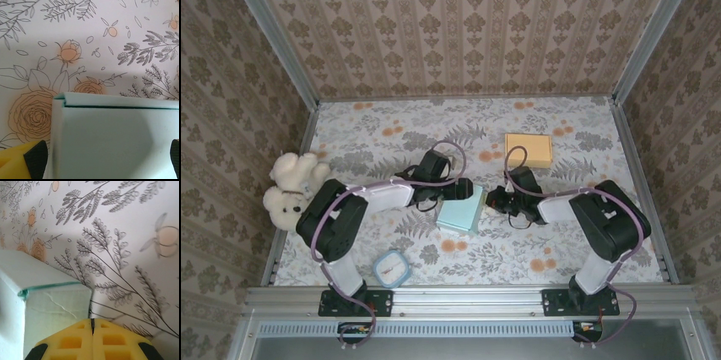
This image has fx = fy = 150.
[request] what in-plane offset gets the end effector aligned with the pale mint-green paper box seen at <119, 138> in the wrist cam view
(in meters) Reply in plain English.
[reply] Getting the TCP in line with the pale mint-green paper box seen at <119, 138> takes 0.007 m to the right and 0.008 m up.
